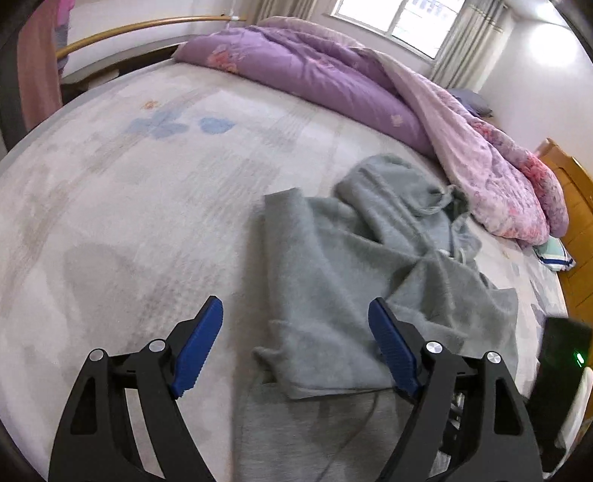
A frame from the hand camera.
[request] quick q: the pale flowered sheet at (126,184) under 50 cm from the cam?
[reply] Yes.
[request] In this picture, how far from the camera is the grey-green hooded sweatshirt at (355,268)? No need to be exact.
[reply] 25 cm.
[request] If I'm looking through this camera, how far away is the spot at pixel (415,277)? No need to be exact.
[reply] 24 cm.
